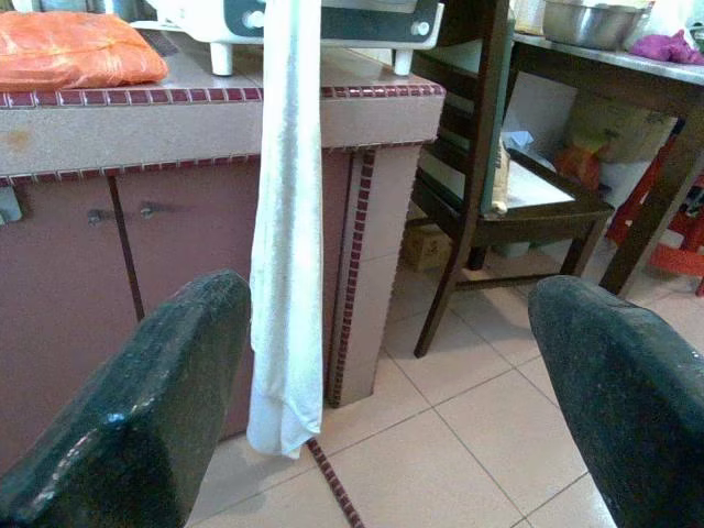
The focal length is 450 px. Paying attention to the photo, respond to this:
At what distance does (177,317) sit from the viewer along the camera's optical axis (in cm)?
7.3

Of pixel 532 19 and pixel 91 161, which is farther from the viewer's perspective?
pixel 532 19

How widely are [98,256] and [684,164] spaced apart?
125.9cm

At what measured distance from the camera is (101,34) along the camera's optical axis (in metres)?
0.457

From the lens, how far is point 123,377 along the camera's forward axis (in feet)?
0.199

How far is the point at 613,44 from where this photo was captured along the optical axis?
1212 mm

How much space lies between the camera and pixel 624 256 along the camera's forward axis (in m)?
1.235

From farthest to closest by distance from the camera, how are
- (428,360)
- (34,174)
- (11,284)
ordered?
(428,360) → (11,284) → (34,174)

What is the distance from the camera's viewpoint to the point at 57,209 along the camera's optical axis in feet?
1.682

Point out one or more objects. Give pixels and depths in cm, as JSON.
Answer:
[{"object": "hanging white towel", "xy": [285, 219], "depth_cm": 55.5}]

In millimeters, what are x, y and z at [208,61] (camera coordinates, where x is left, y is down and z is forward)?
(189, -264, 591)

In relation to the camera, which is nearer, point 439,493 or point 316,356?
point 316,356

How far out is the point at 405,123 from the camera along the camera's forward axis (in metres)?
0.632

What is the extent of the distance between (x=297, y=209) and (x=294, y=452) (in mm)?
534

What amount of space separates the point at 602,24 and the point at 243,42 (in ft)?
3.643

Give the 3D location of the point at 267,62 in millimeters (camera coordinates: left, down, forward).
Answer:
(88, -210, 473)

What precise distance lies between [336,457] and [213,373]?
0.949 metres

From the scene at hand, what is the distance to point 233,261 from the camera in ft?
2.218
